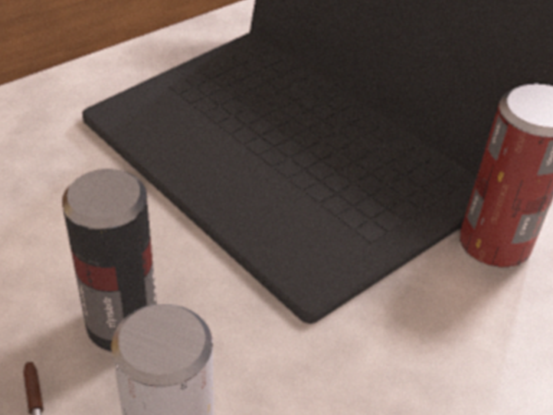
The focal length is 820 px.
[request] Please estimate how far pixel (234, 18) lies from the can at pixel (520, 173).
[reply] 417 millimetres
[request] What depth would a depth sensor at the camera report for pixel (234, 18)?
[reply] 894 millimetres
[request] Need depth of pixel (107, 175) from the camera.
[reply] 507 millimetres
[request] Q: distance between the laptop at pixel (357, 88) and the plug at pixel (35, 402)?
[reply] 412 millimetres
[request] Give the depth of the plug at pixel (35, 402) relative to the camera.
[reply] 525 millimetres
